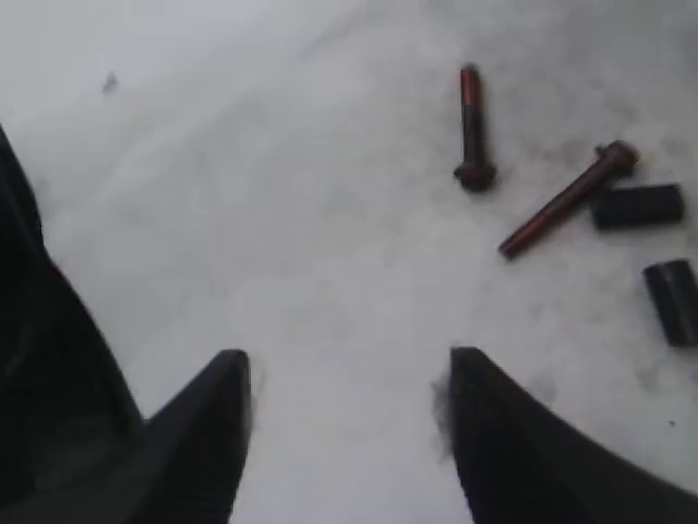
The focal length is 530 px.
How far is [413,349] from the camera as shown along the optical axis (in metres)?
0.263

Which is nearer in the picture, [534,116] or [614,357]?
[614,357]

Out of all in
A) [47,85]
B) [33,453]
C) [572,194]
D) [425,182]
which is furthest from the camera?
[47,85]

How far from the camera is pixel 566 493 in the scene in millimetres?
66

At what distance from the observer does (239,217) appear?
32.1 centimetres

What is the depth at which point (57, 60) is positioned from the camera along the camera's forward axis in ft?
1.384

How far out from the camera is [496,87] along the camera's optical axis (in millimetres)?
285

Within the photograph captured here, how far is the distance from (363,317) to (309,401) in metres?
0.051

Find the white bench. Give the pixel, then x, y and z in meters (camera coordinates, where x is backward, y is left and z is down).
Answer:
(273,219), at (-0.312, 0.045, -0.011)

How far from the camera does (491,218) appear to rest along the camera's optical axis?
10.50 inches

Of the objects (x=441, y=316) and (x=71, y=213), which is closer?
(x=441, y=316)

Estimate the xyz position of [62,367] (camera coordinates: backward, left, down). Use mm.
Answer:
(-338, 181, 81)

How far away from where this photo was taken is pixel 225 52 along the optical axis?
362 millimetres

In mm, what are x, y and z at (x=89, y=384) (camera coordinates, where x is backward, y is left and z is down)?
(-329, 159, 89)

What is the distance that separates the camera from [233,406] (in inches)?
4.03

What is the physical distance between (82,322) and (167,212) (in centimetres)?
8.8

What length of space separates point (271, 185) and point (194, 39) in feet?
0.442

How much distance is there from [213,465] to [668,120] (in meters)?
0.251
